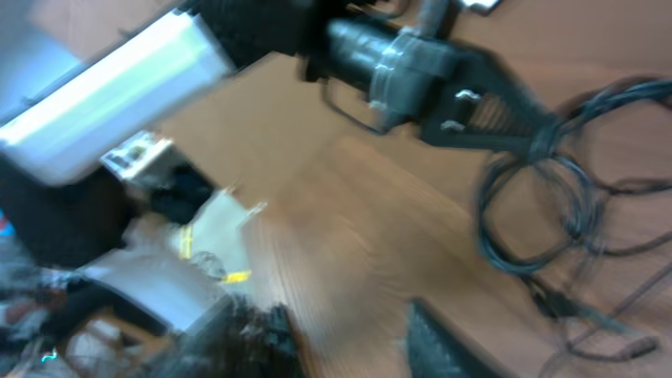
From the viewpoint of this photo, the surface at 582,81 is 616 millimeters away.
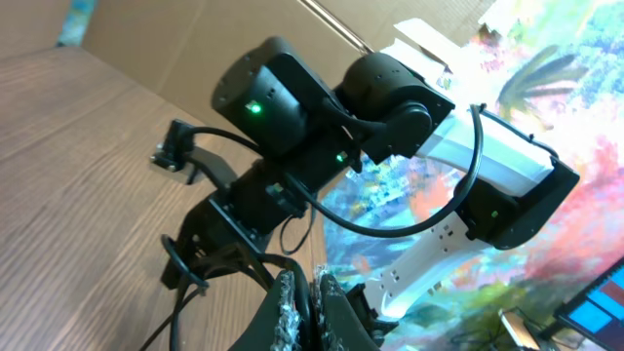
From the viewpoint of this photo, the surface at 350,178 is 1054 millimeters away.
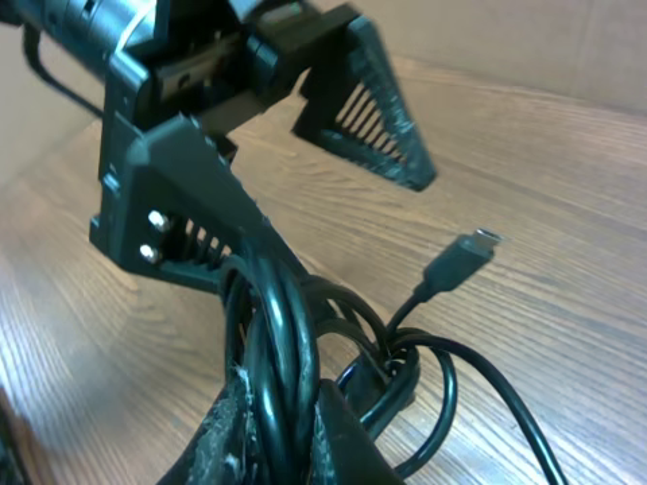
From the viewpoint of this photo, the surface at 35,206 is 718 millimeters away.
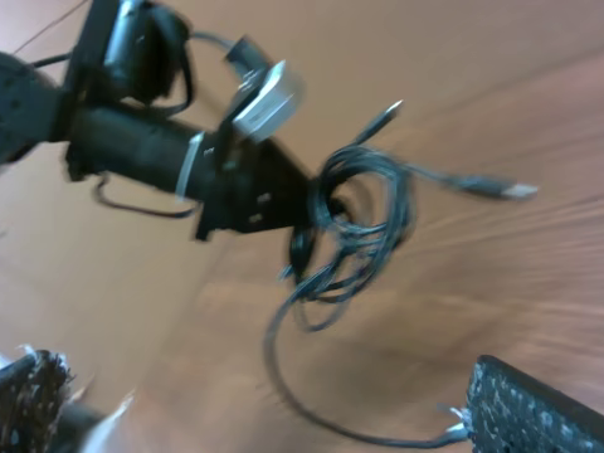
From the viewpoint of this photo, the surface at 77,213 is 884 millimeters away.
